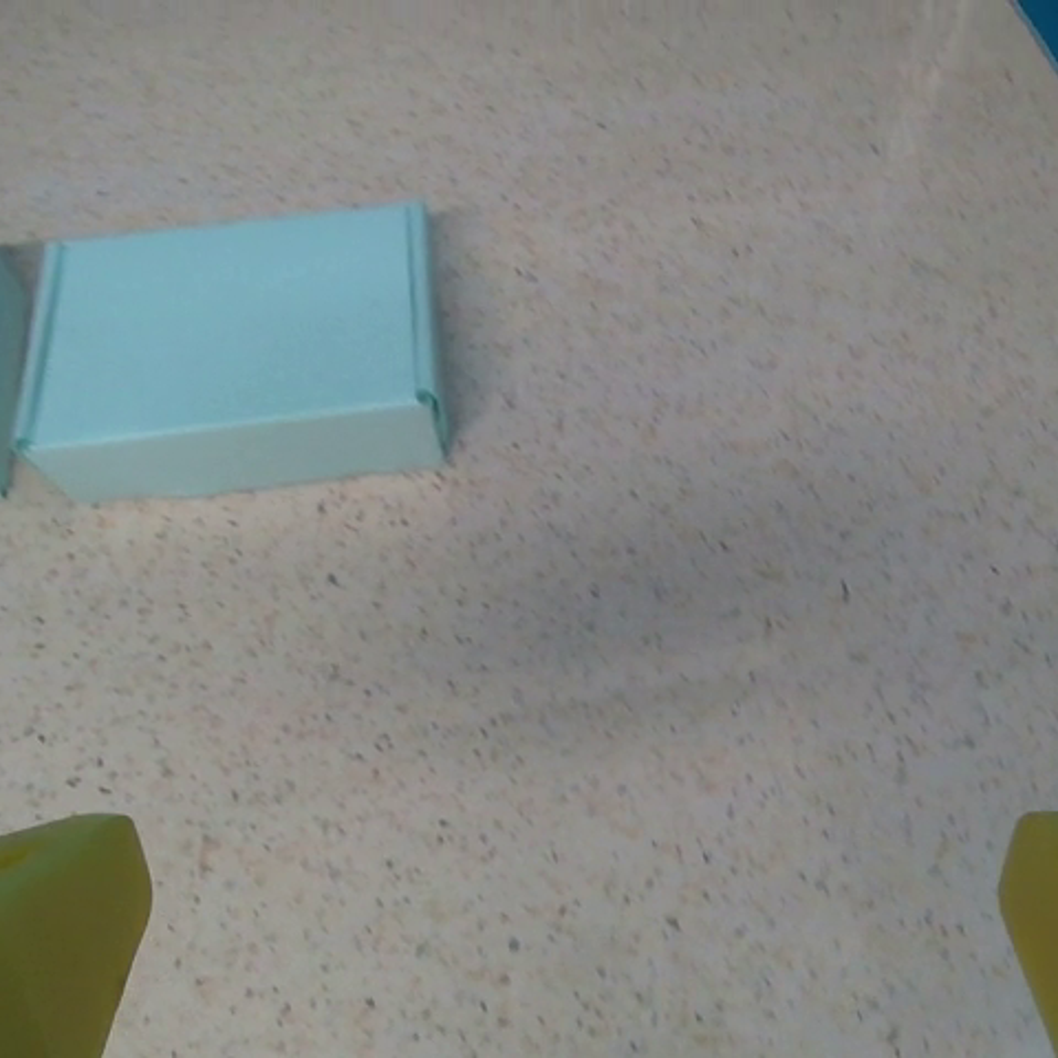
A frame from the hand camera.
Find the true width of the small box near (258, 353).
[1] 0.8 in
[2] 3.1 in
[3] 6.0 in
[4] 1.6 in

3

